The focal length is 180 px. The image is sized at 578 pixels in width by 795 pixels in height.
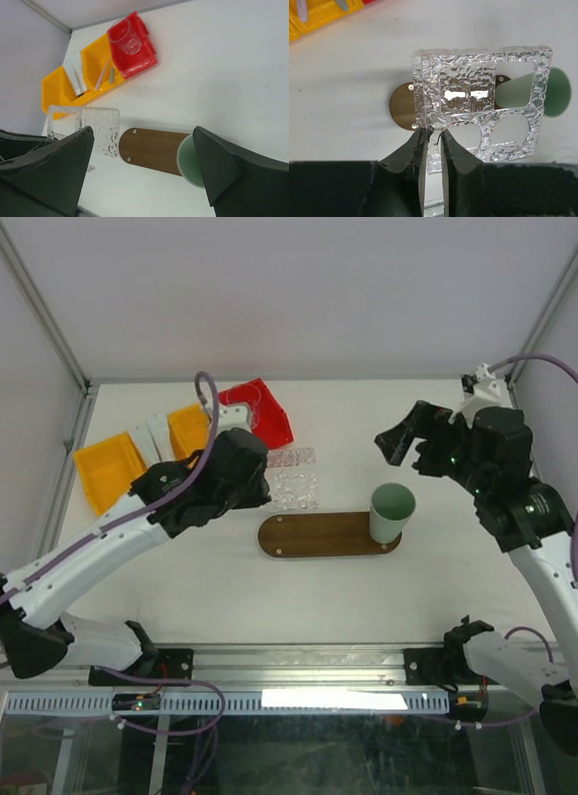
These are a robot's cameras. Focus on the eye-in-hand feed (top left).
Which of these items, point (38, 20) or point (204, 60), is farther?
point (38, 20)

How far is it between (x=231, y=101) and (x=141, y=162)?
272 mm

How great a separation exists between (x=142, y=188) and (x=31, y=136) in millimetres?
305

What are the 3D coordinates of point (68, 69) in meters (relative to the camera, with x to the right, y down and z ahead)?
(-0.293, -0.151, 0.663)

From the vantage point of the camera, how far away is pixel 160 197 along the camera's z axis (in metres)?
0.44

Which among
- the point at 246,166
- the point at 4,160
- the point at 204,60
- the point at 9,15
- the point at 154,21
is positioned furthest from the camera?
the point at 9,15

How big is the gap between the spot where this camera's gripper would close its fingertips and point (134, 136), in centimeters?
35.0

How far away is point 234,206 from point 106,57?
26.57 inches

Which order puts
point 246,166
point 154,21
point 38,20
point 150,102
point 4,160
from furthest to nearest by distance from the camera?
point 38,20 → point 154,21 → point 150,102 → point 4,160 → point 246,166

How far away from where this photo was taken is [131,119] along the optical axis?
0.55 m

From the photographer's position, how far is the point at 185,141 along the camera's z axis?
293 millimetres

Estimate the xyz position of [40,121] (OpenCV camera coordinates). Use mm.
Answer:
(-498, 53, 827)

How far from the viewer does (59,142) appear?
0.10 meters

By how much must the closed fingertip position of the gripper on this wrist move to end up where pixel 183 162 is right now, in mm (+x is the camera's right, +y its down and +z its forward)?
(66, 72, 148)

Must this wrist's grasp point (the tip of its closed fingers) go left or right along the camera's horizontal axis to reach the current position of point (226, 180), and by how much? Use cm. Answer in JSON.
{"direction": "right", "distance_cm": 4.4}

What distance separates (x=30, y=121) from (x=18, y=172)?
2.857 feet

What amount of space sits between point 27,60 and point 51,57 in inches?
4.48

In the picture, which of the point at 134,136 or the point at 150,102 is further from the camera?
the point at 150,102

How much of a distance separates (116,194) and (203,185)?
12.65 inches

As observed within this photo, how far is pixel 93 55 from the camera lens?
66.1cm

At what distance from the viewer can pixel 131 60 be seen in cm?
60.7

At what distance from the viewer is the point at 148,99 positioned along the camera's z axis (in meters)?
0.54

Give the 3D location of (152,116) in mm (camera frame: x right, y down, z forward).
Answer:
(21, 18, 515)

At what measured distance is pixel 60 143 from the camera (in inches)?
4.06

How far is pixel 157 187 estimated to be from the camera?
1.478ft

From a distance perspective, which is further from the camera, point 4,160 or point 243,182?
point 4,160

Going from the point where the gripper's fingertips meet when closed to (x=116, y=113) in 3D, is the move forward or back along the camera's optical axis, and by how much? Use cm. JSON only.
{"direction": "forward", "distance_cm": 14.9}
